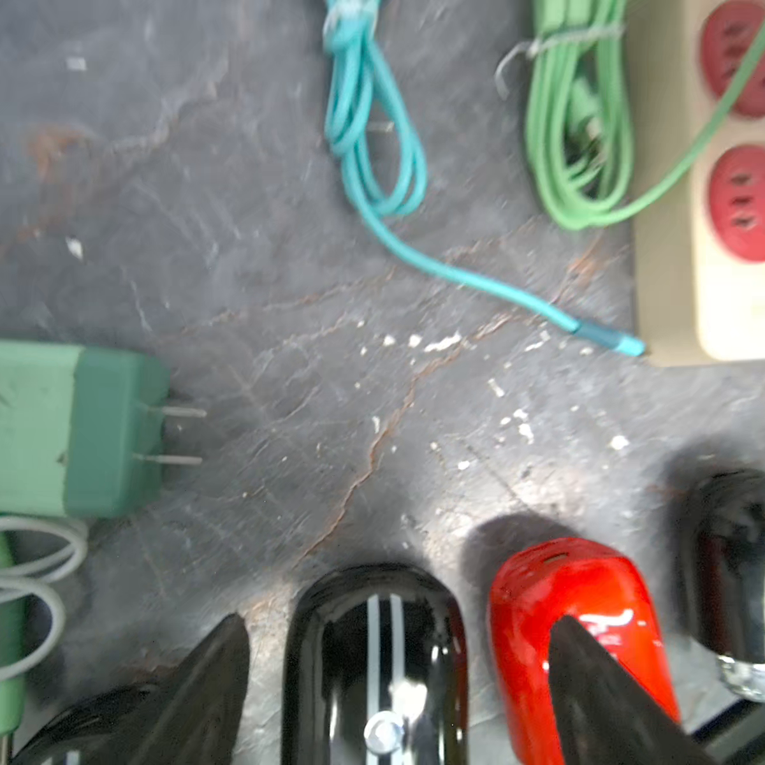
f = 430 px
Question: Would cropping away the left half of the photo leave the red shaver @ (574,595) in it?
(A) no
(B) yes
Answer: (B) yes

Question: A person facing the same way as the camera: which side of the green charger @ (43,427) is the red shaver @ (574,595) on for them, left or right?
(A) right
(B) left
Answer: (A) right

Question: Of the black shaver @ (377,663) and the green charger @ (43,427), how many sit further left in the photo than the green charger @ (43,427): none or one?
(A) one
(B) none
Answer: (B) none

